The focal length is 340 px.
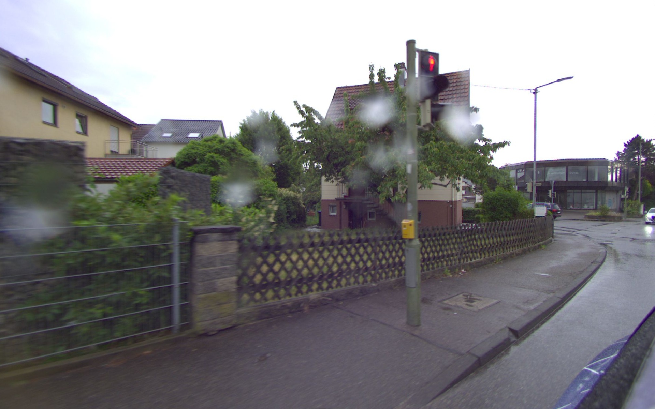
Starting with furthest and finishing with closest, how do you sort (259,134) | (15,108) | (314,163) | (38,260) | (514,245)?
(259,134) > (15,108) > (314,163) > (514,245) > (38,260)

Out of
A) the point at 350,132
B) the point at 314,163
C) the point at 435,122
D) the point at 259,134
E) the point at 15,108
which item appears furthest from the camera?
the point at 259,134

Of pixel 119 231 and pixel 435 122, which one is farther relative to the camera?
pixel 435 122

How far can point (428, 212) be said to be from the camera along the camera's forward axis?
17329 millimetres

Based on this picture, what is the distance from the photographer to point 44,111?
19062 mm

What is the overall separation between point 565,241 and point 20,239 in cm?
1611

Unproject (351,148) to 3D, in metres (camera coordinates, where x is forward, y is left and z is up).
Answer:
(12.99, -1.08, 1.94)

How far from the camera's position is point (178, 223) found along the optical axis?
353 centimetres

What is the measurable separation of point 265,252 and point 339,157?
6.20m

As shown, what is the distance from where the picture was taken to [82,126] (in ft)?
71.4

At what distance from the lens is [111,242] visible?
9.97ft

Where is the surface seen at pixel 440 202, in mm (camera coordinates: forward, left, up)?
(17101, -5906, -116)

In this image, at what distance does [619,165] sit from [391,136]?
182 ft

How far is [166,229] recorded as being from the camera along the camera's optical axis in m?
3.55

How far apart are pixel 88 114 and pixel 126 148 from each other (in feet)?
17.2

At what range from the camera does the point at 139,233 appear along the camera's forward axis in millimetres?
3257

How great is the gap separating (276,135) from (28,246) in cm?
2378

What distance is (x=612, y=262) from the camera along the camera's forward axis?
847 cm

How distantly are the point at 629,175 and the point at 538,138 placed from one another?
1923 inches

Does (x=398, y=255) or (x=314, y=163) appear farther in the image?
(x=314, y=163)

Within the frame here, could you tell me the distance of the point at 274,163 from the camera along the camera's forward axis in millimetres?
25431

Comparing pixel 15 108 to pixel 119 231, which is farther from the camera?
pixel 15 108

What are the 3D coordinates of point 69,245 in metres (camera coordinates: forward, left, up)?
(3.20, 2.40, -0.41)
